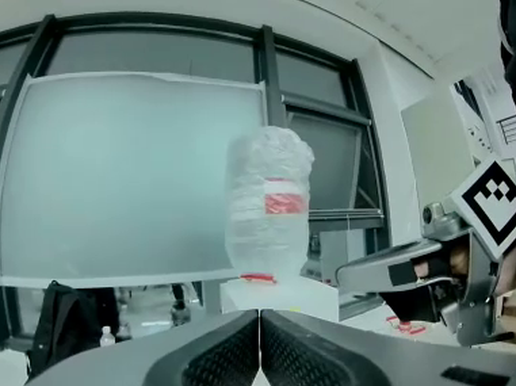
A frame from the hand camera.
Input: The plastic bottle @ 267,164 less wide than 10 cm? (yes/no)
Output: no
Input: The length of the plastic bottle @ 267,164 is what?
Output: around 46.0 cm
Input: How far off is the plastic bottle @ 267,164 from whoever took this picture?
Output: around 60.0 cm
